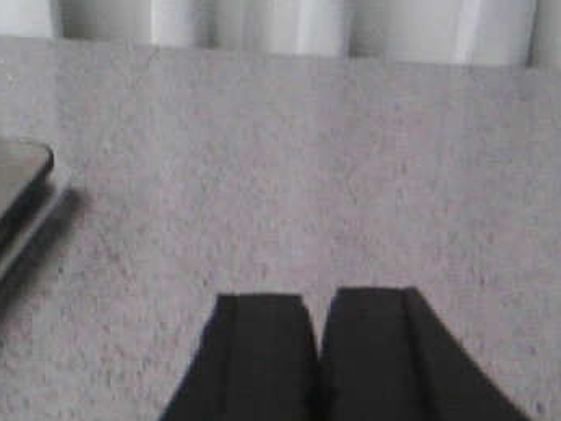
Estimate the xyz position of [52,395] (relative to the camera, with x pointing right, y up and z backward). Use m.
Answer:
(-0.091, -0.073, -0.332)

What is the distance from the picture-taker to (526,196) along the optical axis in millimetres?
489

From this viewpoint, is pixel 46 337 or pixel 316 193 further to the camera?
pixel 316 193

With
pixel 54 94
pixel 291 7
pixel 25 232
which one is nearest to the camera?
pixel 25 232

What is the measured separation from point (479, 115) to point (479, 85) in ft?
0.221

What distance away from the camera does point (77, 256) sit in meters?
0.415

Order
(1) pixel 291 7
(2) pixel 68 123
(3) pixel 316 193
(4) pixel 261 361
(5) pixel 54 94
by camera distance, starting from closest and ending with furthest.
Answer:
(4) pixel 261 361
(3) pixel 316 193
(2) pixel 68 123
(5) pixel 54 94
(1) pixel 291 7

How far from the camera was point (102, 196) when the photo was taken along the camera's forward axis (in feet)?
1.533

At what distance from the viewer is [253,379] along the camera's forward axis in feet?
0.299

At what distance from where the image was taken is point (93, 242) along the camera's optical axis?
0.427m

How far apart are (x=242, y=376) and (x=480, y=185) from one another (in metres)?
0.429

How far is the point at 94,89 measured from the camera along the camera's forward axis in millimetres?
604

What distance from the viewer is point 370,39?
2.338 feet

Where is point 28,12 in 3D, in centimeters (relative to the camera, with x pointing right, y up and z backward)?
(-22.1, 17.4, -69.5)

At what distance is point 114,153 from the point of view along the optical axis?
20.32 inches

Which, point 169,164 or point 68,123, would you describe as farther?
point 68,123

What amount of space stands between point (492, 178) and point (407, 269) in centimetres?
12.4

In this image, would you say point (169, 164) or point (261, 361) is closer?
point (261, 361)

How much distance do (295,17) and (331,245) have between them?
328mm

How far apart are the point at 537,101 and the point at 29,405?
1.490 feet

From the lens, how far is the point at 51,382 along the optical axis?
338 millimetres

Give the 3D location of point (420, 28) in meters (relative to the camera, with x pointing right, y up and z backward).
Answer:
(0.127, 0.165, -0.709)

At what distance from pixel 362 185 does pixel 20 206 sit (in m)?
0.203
